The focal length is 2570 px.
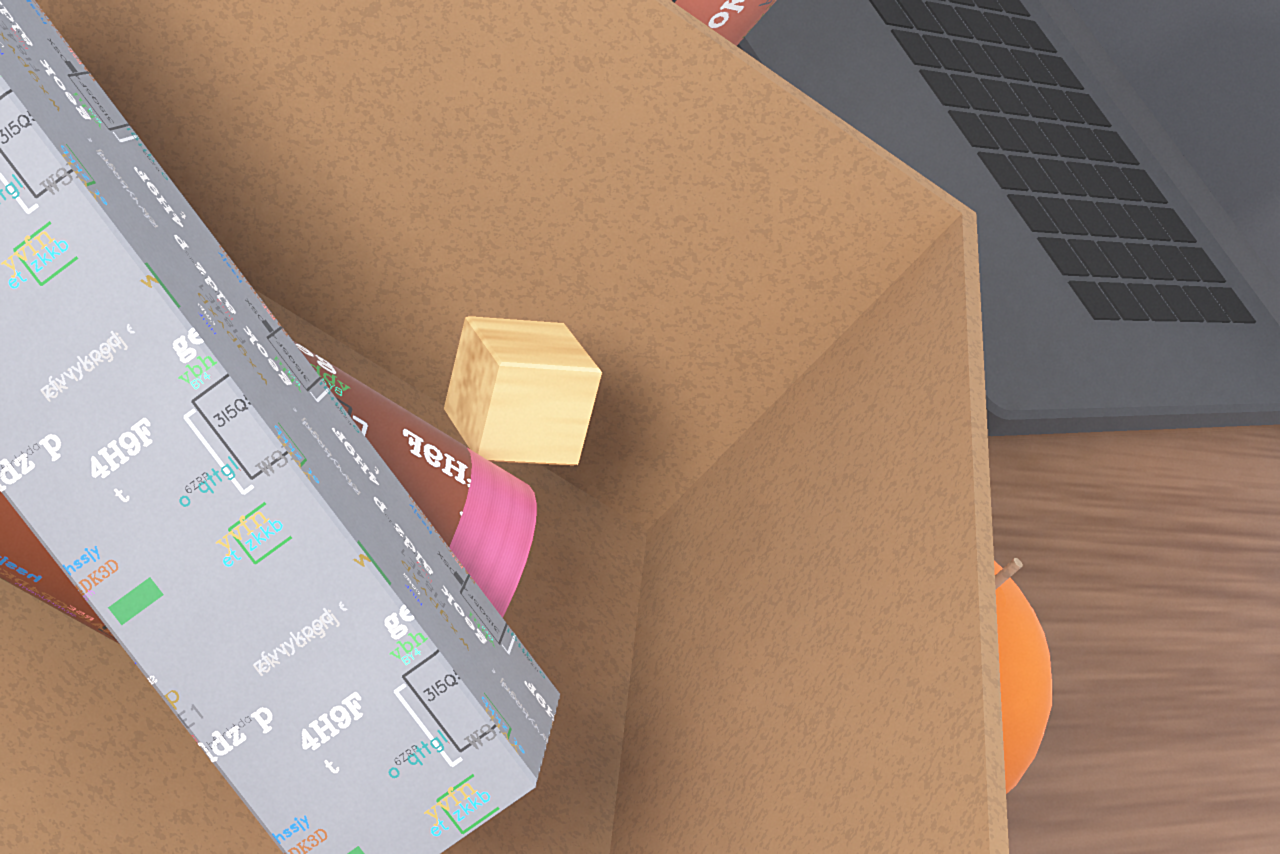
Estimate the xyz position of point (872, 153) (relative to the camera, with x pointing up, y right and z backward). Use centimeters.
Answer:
(5.9, 5.0, -55.5)

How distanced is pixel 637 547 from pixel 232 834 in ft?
0.54

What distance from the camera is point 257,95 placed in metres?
0.56

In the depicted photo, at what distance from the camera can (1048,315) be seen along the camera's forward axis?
0.82 meters

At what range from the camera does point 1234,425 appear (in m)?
0.88

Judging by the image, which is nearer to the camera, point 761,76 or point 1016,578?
point 761,76

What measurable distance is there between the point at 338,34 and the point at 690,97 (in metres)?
0.08

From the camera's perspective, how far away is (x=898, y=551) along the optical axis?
19.66 inches

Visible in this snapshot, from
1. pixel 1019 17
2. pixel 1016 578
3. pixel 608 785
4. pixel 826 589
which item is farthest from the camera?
pixel 1019 17

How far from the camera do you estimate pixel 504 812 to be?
0.53 metres

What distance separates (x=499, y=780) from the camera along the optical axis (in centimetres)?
40.0

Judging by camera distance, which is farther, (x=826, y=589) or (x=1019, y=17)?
(x=1019, y=17)

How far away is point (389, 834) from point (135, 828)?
0.268 ft

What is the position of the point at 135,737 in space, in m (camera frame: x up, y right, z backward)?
(-0.058, -0.094, -0.479)

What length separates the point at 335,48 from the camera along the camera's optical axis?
0.55 metres

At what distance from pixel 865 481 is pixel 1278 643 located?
1.036 ft

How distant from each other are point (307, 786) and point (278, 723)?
0.43 inches

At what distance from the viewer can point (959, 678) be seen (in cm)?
45.1

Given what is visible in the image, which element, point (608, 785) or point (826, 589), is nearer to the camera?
point (826, 589)

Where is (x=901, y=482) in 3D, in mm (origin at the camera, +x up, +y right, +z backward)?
(-11, 52, -515)

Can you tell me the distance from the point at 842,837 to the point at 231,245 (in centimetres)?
21.3

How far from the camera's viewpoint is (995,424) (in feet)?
2.50

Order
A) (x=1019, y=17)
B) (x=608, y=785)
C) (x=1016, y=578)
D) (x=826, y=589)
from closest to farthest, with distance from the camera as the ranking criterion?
(x=826, y=589) → (x=608, y=785) → (x=1016, y=578) → (x=1019, y=17)
